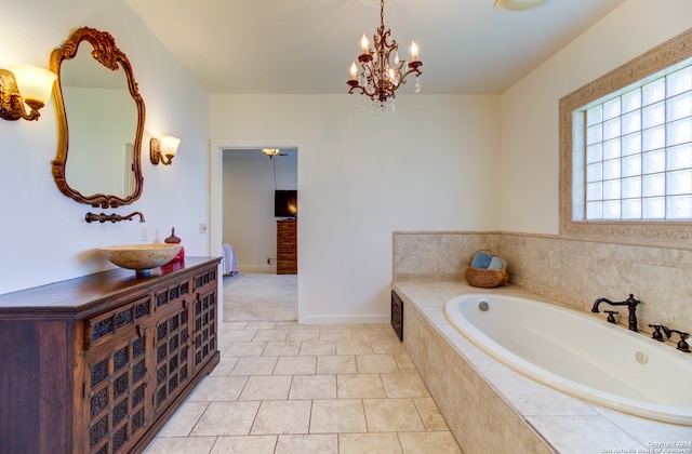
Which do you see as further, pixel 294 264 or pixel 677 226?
pixel 294 264

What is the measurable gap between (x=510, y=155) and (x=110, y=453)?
3884 millimetres

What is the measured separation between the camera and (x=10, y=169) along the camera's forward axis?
50.1 inches

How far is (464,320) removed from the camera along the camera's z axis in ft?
6.76

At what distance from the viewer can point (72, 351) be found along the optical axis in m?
1.11

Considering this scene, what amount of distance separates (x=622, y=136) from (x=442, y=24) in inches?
58.7

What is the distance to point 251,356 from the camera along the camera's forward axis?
2.67 m

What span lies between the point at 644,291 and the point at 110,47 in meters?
3.56

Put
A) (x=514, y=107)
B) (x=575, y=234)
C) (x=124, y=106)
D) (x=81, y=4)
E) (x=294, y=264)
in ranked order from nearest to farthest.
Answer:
(x=81, y=4) < (x=124, y=106) < (x=575, y=234) < (x=514, y=107) < (x=294, y=264)

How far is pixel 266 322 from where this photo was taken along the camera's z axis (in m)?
3.51

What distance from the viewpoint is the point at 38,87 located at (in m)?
1.27

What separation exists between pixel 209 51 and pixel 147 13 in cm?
51

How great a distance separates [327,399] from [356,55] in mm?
2708

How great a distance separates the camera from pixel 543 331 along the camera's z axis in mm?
2363

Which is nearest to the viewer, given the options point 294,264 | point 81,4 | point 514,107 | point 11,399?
point 11,399

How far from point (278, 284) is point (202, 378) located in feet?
10.6

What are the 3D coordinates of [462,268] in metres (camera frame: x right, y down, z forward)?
(1.34, 0.48, 3.49)

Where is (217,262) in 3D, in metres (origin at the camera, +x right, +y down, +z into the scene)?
(-1.04, 0.29, 2.46)

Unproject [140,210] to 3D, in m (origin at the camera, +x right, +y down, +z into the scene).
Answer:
(-1.45, -0.12, 2.13)

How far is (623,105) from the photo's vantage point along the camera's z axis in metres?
2.10

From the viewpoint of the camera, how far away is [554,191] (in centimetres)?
267

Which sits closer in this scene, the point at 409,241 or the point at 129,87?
the point at 129,87
